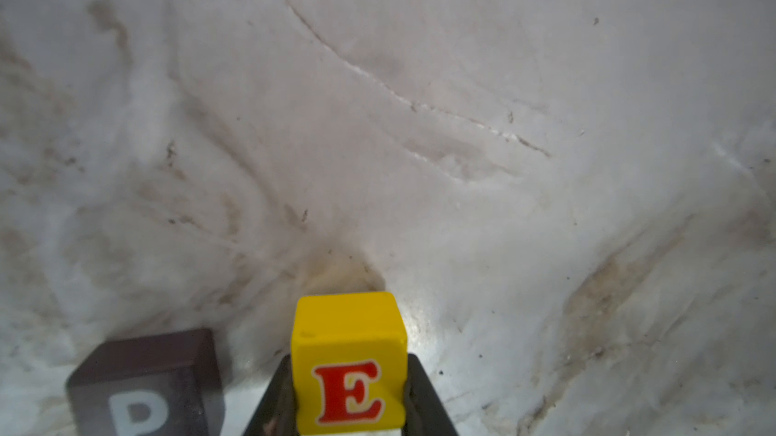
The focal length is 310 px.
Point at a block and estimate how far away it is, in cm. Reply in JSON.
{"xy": [349, 332], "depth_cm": 7.7}
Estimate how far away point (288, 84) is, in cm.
8.1
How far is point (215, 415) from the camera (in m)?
0.089
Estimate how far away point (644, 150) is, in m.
0.102
